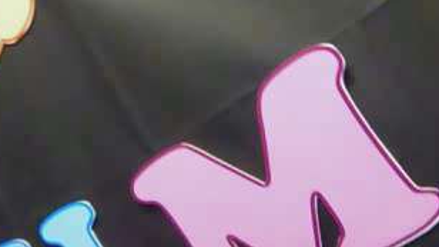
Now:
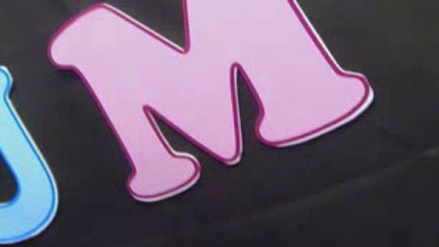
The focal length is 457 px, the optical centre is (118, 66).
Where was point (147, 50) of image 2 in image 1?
[229, 185]
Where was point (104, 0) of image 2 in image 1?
[185, 140]
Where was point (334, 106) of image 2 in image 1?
[411, 220]
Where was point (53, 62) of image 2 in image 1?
[136, 197]
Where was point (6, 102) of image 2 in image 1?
[89, 233]
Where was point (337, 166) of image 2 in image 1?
out of view
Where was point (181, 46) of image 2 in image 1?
[262, 180]
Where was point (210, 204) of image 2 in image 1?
out of view
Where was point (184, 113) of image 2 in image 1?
[267, 239]
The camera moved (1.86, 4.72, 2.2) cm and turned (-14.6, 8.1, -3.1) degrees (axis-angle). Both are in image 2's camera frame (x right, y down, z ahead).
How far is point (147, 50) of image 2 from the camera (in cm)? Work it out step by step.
Match in image 1: (229, 185)
Lens distortion: too large to triangulate
Depth by eye ≈ 51.9 cm
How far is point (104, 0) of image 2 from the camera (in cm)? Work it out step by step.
Match in image 1: (185, 140)
Lens distortion: too large to triangulate
Depth by eye ≈ 54.4 cm
